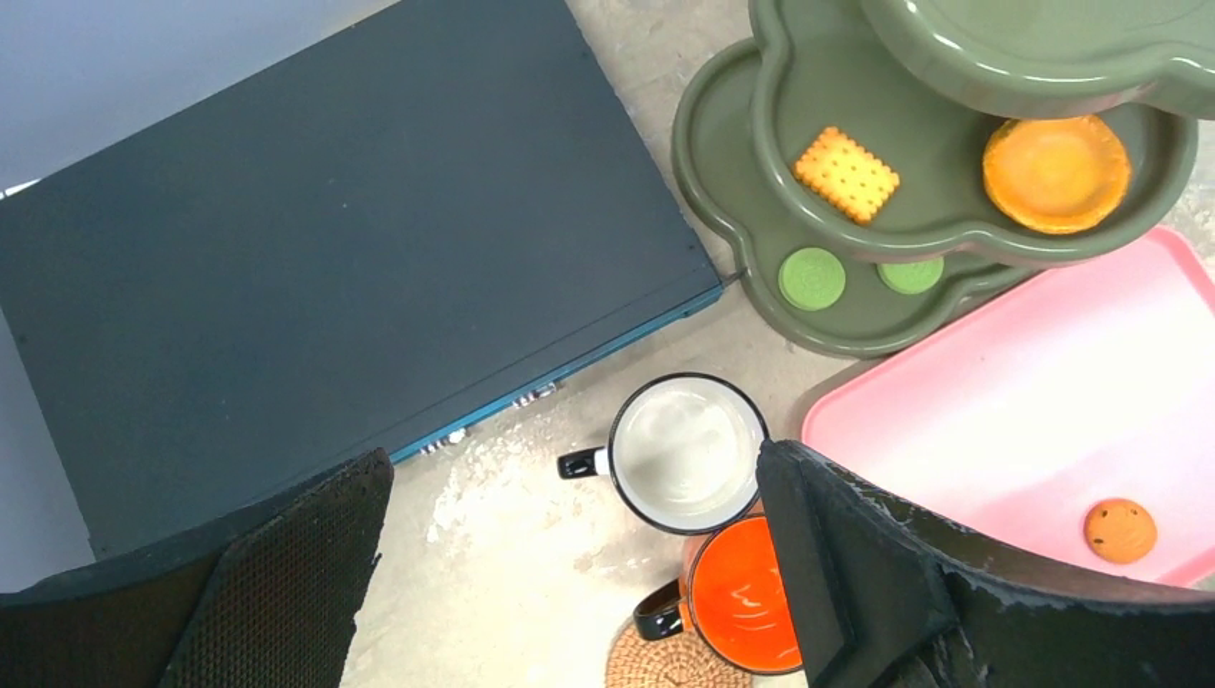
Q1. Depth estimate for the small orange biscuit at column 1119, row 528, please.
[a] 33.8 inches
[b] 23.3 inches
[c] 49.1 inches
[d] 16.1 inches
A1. d

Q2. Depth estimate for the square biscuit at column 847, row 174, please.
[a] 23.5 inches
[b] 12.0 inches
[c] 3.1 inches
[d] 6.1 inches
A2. b

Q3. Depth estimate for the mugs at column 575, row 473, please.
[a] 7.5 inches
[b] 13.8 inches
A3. b

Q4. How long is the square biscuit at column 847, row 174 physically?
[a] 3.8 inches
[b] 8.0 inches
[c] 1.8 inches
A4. c

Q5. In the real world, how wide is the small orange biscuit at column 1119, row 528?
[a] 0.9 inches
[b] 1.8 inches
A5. b

